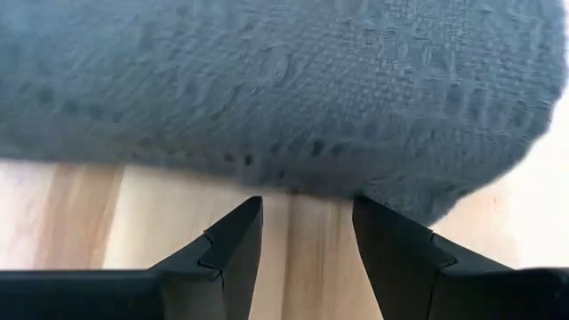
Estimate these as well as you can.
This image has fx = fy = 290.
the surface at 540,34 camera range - 0.070 m
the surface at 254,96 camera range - 0.074 m
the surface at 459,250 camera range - 0.066 m
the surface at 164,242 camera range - 0.110 m
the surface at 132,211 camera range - 0.110 m
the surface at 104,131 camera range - 0.086 m
